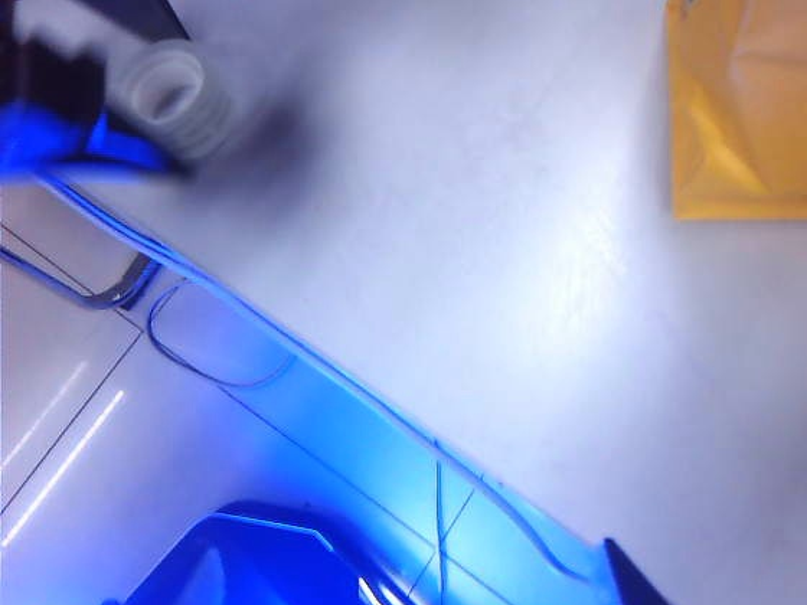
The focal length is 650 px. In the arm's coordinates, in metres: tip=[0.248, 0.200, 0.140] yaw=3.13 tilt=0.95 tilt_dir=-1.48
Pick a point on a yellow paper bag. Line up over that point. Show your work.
Yellow paper bag: pixel (794, 98)
Going straight down, the gripper lands at: (498, 561)
Gap right in the picture ≈ 0.077 m
Gap up in the picture ≈ 0.098 m
Picture right, in the arm's axes = (cos(yaw), sin(yaw)) = (cos(3.13), sin(3.13)) = (-1.000, 0.012)
Picture up, in the arm's axes = (-sin(yaw), cos(yaw)) = (-0.012, -1.000)
Move = gap right · picture right + gap up · picture up = 0.077 · (-1.000, 0.012) + 0.098 · (-0.012, -1.000) = (-0.078, -0.097) m
Target = tip + move = (0.248, 0.200) + (-0.078, -0.097) = (0.170, 0.103) m
Length of the move = √((-0.078)² + (-0.097)²) = 0.124 m
Lined up before the move (within 0.02 m)? 0.124 ≥ 0.02, so no
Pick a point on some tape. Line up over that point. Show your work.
Tape: pixel (172, 98)
Going straight down, the gripper lands at: (498, 561)
Gap right in the picture ≈ -0.135 m
Gap up in the picture ≈ 0.176 m
Picture right, in the arm's axes = (cos(yaw), sin(yaw)) = (cos(3.13), sin(3.13)) = (-1.000, 0.012)
Picture up, in the arm's axes = (-sin(yaw), cos(yaw)) = (-0.012, -1.000)
Move = gap right · picture right + gap up · picture up = -0.135 · (-1.000, 0.012) + 0.176 · (-0.012, -1.000) = (0.133, -0.178) m
Target = tip + move = (0.248, 0.200) + (0.133, -0.178) = (0.381, 0.022) m
Length of the move = √(0.133² + (-0.178)²) = 0.222 m
Lined up before the move (within 0.02 m)? 0.222 ≥ 0.02, so no
